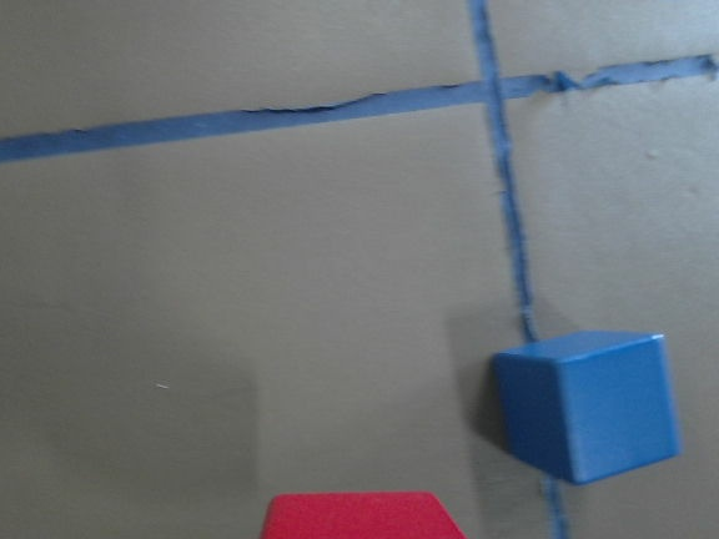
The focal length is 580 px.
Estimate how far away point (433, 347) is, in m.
0.264
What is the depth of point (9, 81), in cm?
23.1
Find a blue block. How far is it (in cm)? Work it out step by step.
Pixel: (587, 399)
Edges: (506, 421), (670, 391)
Apparent span = √((670 − 506)² + (421 − 391)²) = 167 px
Physical span ≈ 6.7 cm
Depth = focal length × physical span ÷ apparent span = 580 × 6.7 ÷ 167 = 23.3 cm
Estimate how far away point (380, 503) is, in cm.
17.1
